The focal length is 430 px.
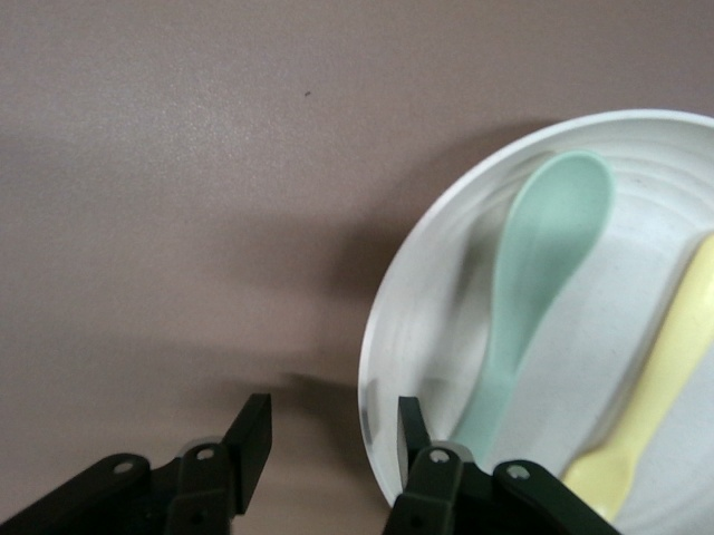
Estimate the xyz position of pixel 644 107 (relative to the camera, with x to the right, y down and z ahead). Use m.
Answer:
(0.114, -0.067, 0.173)

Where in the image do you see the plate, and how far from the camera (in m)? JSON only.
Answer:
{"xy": [418, 322], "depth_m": 0.174}

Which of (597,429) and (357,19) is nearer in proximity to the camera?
(357,19)

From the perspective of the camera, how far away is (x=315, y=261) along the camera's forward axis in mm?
173

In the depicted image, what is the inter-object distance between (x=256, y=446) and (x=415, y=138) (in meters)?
0.125

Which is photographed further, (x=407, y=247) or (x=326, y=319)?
(x=326, y=319)

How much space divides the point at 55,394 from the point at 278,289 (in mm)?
100

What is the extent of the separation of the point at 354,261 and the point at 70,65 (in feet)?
0.413

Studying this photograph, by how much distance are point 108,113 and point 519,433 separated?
0.688ft

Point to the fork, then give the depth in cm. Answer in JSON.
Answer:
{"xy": [671, 369], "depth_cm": 17.9}

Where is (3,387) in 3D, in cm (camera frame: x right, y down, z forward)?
(-14.3, 4.6, 17.2)

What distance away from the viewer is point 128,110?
6.26 inches

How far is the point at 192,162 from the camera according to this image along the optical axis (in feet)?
0.537

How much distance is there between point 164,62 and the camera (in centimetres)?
15.7

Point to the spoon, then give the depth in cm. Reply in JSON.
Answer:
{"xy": [536, 279], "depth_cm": 16.8}

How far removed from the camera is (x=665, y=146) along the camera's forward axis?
161mm

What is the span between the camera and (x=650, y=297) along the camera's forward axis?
7.11 inches

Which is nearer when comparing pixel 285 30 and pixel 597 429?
pixel 285 30

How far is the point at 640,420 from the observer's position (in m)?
0.183

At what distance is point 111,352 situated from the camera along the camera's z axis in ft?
0.567
